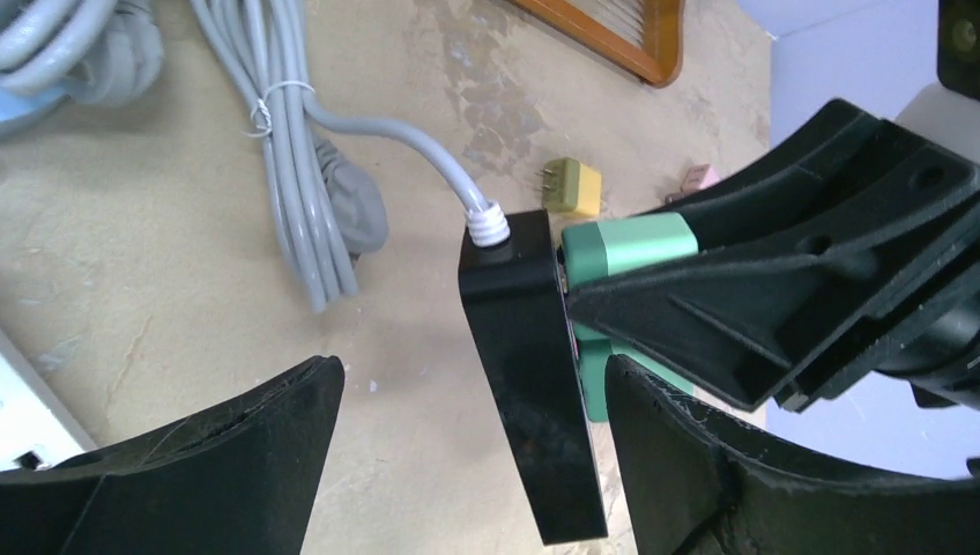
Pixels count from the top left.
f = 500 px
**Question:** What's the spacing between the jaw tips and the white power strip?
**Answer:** 16.4cm

